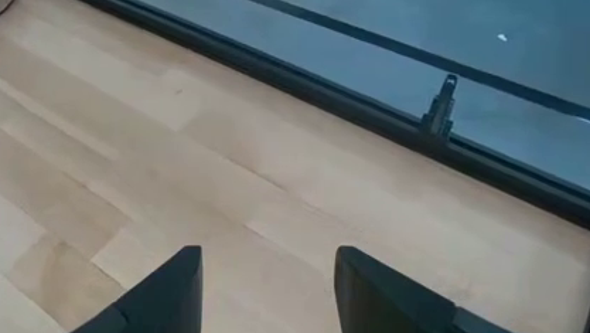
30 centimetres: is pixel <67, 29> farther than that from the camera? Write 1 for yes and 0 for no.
1
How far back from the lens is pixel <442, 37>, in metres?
2.040 metres.
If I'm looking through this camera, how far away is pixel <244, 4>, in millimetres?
2095 millimetres.
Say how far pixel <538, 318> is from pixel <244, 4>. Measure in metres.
1.983 metres.
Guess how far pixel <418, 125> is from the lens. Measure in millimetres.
419 millimetres.
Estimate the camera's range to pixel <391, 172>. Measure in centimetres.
40.9 centimetres.
